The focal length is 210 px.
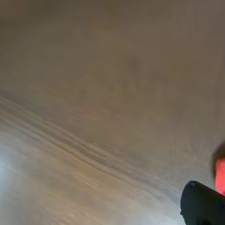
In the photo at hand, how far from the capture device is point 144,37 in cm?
30.0

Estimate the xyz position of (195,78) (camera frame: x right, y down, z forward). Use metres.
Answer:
(0.104, -0.044, 0.287)

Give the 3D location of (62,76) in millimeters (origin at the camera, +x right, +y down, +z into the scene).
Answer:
(-77, -54, 320)

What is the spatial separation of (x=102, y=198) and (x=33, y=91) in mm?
192

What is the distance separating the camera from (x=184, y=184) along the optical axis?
0.935 ft

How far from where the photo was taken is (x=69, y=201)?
310mm

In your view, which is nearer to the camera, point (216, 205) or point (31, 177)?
point (216, 205)

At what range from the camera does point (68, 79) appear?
0.318 metres

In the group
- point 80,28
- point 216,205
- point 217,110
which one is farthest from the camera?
point 80,28

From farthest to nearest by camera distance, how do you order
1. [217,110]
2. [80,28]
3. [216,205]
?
[80,28], [217,110], [216,205]

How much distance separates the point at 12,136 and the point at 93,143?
0.452ft

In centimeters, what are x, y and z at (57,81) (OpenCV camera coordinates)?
(-8.5, -4.8, 32.1)

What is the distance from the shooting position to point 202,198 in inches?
3.38

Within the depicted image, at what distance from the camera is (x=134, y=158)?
296mm

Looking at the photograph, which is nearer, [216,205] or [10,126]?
[216,205]

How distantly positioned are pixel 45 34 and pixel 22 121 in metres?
0.145

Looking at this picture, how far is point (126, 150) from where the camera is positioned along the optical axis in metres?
0.298

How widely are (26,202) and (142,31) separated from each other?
311mm

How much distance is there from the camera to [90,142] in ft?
1.011

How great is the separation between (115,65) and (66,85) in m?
0.079

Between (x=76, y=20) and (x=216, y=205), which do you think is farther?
(x=76, y=20)

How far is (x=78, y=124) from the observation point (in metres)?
0.312

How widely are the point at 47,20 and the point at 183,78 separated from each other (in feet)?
0.728
